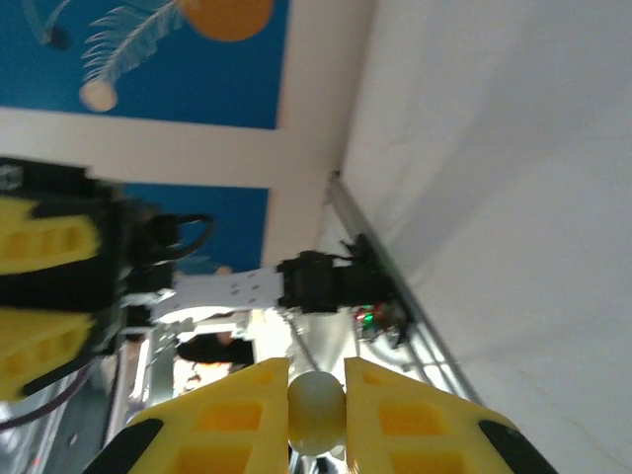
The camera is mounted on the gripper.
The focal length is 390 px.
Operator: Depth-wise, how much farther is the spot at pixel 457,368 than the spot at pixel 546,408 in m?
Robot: 0.107 m
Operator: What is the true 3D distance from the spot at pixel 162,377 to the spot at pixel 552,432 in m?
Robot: 0.948 m
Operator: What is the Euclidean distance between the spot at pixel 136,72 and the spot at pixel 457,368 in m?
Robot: 0.647 m
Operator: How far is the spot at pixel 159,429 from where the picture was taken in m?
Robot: 0.061 m
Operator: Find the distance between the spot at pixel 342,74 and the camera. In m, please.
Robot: 0.705 m
